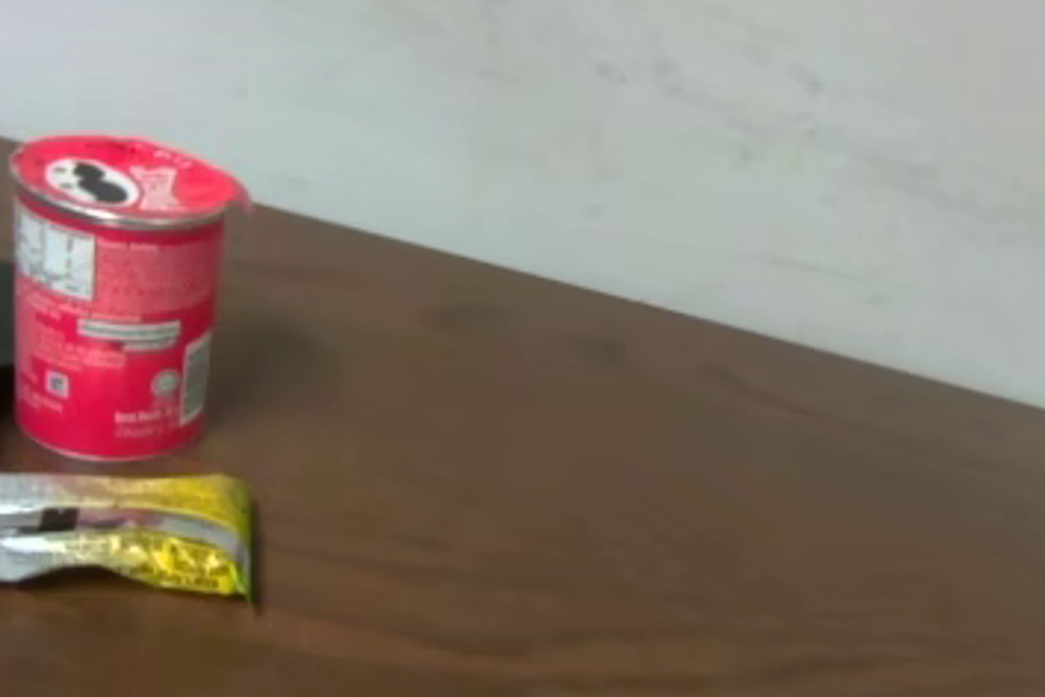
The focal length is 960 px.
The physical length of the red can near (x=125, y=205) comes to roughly 117 mm.
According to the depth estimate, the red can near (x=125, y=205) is 320 mm from the camera.
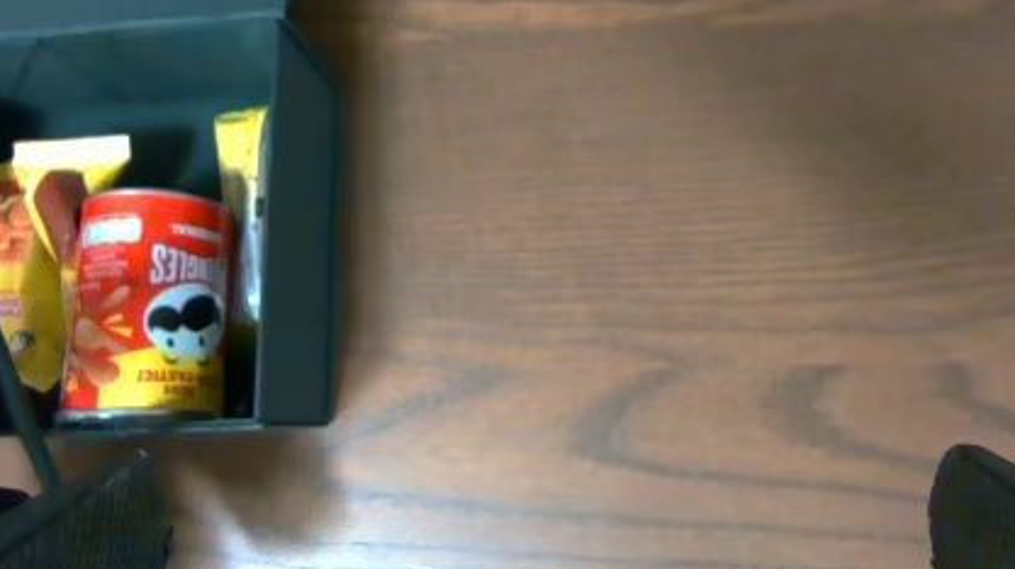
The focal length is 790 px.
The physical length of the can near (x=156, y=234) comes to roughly 100 mm.
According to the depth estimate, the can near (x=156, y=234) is 352 mm from the camera.
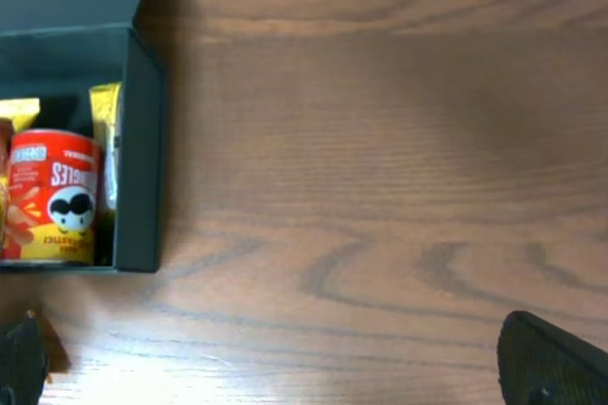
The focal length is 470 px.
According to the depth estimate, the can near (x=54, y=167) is 350 mm from the camera.
